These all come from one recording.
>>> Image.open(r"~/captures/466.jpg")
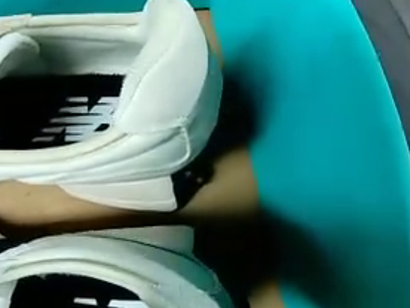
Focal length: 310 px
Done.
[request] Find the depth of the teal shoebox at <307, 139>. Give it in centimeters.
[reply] approx. 12.4 cm
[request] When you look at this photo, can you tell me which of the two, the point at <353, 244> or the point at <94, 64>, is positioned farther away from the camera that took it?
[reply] the point at <94, 64>
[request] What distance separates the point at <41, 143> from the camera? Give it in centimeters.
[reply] approx. 15.3 cm
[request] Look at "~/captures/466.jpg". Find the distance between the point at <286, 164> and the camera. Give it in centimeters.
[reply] approx. 15.2 cm
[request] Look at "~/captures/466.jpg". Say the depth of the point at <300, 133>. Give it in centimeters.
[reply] approx. 13.0 cm
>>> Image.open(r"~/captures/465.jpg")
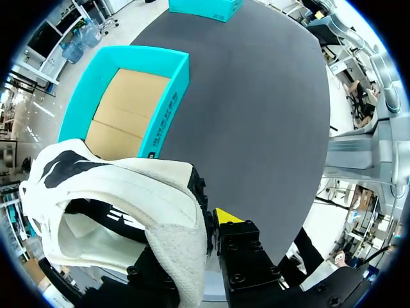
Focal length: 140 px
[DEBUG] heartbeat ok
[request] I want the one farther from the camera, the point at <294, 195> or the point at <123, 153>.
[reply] the point at <294, 195>
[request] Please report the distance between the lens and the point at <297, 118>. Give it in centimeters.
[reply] approx. 41.8 cm
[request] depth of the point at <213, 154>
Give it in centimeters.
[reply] approx. 38.8 cm
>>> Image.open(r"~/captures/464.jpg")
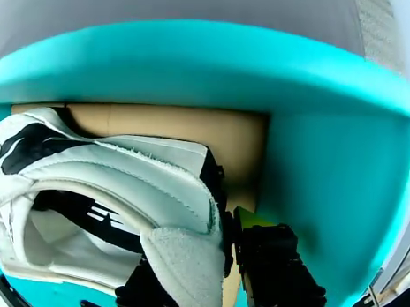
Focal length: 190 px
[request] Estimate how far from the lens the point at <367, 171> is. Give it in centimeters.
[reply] approx. 5.2 cm
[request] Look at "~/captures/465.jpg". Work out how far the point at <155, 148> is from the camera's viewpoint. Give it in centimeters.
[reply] approx. 31.8 cm
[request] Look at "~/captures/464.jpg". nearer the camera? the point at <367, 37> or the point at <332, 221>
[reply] the point at <332, 221>
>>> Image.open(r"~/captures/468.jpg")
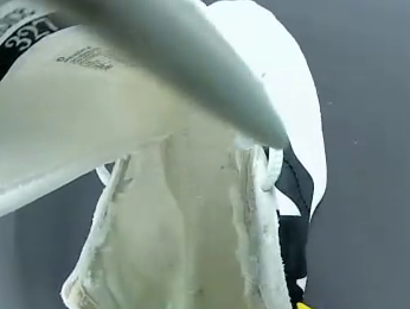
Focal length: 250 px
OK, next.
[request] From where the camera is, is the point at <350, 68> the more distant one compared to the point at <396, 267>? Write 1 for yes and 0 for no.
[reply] 1
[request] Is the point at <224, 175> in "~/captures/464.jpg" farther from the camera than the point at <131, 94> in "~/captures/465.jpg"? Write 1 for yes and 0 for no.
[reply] 0
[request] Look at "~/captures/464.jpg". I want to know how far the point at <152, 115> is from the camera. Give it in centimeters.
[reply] approx. 15.6 cm
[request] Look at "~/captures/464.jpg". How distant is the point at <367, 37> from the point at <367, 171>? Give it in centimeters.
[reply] approx. 23.4 cm
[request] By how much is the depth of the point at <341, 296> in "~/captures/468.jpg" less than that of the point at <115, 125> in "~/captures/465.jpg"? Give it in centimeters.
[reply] 22.7 cm
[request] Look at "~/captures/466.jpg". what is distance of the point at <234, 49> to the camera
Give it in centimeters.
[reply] approx. 19.5 cm
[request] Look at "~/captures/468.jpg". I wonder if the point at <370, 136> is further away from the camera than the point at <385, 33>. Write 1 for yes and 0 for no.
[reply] 0
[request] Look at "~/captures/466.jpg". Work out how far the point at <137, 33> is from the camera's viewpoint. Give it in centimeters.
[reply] approx. 12.5 cm
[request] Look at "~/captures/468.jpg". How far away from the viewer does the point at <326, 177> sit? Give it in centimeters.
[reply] approx. 15.0 cm
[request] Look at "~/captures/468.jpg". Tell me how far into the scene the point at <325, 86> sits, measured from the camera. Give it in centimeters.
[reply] approx. 17.1 cm
